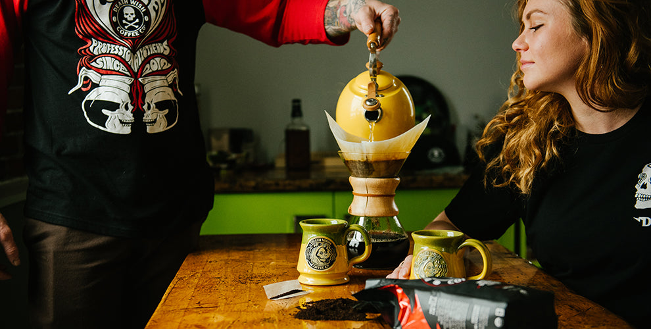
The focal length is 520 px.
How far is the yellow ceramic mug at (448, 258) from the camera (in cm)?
83.2
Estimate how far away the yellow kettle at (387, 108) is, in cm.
104.5
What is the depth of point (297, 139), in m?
2.486
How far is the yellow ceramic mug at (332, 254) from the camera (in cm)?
90.5
